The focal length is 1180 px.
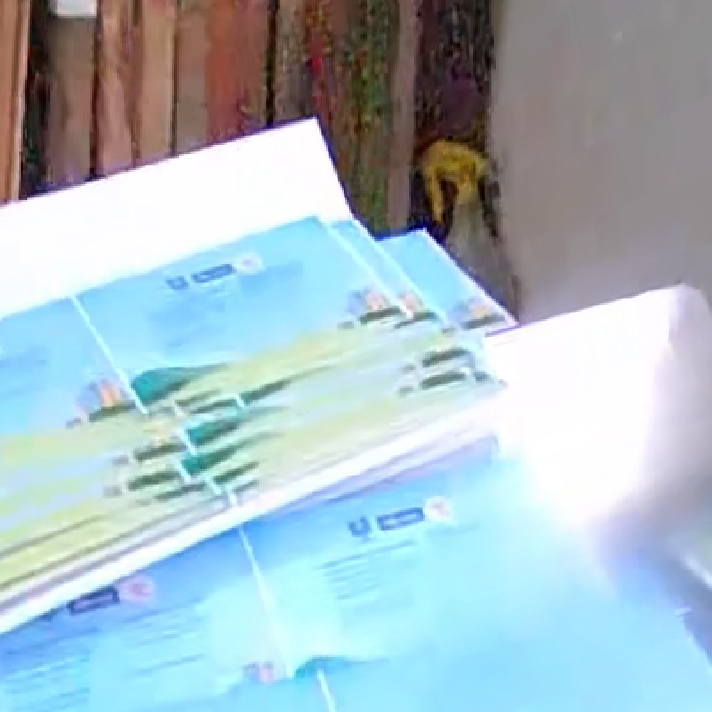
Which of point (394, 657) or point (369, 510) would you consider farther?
point (369, 510)

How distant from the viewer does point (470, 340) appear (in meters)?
0.62

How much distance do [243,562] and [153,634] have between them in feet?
0.18

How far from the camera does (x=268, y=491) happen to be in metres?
0.55

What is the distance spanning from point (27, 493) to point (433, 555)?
19.9 centimetres

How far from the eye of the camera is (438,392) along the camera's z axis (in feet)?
1.96

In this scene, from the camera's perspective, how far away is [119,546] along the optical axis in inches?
20.95

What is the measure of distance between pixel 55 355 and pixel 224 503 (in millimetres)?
141

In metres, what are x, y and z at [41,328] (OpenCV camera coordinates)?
(-0.169, -0.015, 0.621)

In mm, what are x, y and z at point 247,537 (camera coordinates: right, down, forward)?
(-51, 86, 548)

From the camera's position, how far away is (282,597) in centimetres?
55.1

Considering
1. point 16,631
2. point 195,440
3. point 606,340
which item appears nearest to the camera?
point 16,631

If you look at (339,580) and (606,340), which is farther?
(606,340)

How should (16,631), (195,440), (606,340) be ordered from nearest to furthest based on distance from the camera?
(16,631) < (195,440) < (606,340)

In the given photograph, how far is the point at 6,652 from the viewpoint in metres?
0.52

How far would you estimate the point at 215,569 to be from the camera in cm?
54.5

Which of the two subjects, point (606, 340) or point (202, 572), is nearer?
point (202, 572)

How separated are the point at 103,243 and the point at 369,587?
285 millimetres

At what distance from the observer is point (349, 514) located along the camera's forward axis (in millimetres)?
576

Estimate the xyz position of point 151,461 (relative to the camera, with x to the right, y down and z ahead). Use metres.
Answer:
(-0.098, 0.051, 0.558)

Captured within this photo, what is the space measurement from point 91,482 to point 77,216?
19.9 centimetres

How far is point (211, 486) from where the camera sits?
544 millimetres

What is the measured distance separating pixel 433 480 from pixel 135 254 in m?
0.25
